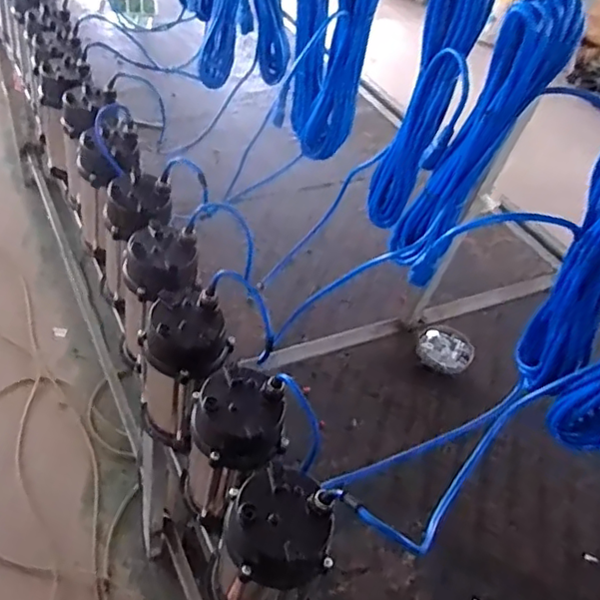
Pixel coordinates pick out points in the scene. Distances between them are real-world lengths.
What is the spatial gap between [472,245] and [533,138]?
0.566 metres

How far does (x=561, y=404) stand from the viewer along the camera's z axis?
0.702 metres

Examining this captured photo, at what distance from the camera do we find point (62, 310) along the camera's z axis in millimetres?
1977

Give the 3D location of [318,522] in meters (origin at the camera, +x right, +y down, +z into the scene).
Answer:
(0.019, 0.252, 0.640)

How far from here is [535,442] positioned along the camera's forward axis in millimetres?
1049

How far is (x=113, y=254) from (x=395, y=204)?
0.541 metres

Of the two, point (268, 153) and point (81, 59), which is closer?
point (81, 59)

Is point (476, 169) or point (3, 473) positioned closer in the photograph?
point (476, 169)

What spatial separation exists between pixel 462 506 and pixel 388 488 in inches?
5.20

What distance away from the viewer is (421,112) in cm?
78.0

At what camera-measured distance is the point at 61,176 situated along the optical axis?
1.287m

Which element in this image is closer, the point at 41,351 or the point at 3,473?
the point at 3,473

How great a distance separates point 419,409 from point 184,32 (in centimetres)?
147.1

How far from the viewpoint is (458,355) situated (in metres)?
1.186

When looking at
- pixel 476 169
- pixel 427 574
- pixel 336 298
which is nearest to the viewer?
pixel 476 169

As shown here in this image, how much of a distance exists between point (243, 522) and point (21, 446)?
4.274 feet

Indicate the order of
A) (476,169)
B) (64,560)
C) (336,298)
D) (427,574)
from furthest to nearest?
(64,560)
(336,298)
(427,574)
(476,169)

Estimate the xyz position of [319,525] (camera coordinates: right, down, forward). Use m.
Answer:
(0.020, 0.255, 0.638)

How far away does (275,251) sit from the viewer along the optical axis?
133.3 cm

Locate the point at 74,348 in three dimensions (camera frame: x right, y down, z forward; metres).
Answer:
(-0.799, 0.172, 1.899)

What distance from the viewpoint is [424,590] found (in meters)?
0.865

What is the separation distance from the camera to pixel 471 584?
0.883 m

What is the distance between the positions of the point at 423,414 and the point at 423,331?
0.200 m
